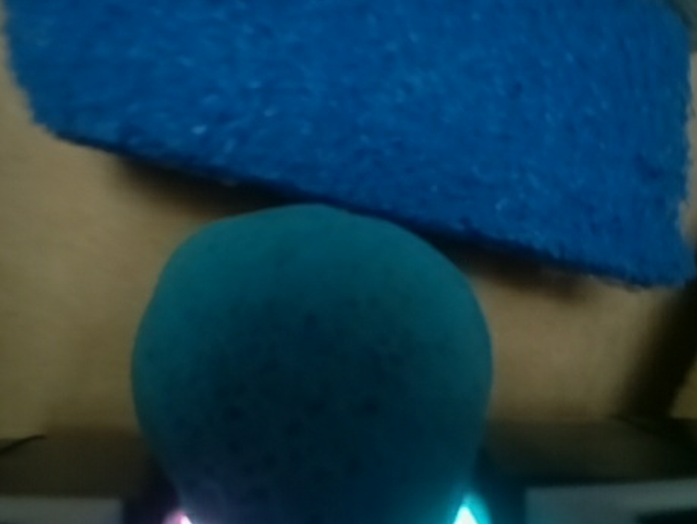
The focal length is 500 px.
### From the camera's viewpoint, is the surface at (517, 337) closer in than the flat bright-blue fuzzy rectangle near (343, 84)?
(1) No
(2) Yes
1

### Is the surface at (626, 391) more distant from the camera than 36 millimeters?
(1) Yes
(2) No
1

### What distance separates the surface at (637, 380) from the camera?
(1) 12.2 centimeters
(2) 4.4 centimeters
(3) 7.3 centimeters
3

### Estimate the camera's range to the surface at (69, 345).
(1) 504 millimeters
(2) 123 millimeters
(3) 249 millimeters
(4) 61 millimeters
4

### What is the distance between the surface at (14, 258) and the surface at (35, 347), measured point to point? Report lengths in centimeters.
1.2 centimeters

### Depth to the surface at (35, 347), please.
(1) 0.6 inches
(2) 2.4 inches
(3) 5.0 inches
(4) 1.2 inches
2

